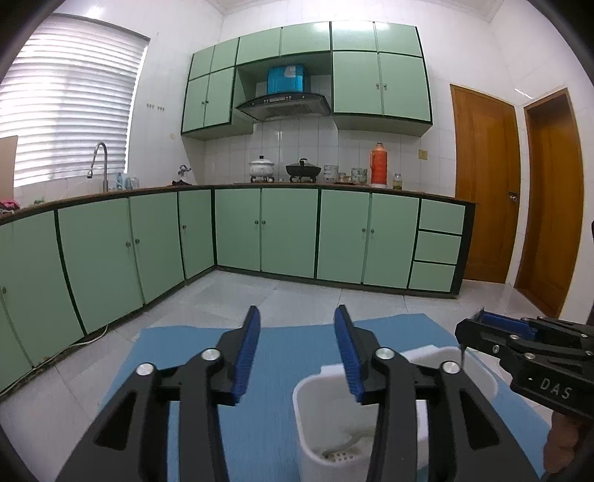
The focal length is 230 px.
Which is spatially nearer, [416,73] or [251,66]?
[416,73]

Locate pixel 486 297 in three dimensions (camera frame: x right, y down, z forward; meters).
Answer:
(1.689, 0.401, 1.479)

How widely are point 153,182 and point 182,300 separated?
3.747 feet

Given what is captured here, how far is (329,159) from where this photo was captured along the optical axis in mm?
2001

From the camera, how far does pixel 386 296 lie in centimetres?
159.6

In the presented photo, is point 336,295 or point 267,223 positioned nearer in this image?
point 336,295

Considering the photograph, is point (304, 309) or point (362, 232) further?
point (362, 232)

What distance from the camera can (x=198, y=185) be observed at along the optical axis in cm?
166.8

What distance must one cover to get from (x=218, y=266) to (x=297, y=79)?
1875mm

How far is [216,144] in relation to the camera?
228.1cm

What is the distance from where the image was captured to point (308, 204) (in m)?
1.640

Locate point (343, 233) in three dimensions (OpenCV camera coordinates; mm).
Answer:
(339, -135, 1618)

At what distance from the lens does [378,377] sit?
6.5cm

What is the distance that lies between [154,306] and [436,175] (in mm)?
2542

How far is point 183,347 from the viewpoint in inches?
12.06

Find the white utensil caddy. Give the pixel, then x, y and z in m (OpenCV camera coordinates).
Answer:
(308, 404), at (0.008, 0.104, 0.131)

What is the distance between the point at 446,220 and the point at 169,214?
1.946 metres

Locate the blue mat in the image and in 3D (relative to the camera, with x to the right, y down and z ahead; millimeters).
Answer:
(179, 346), at (-186, 150, 306)

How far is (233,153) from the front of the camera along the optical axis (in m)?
2.256
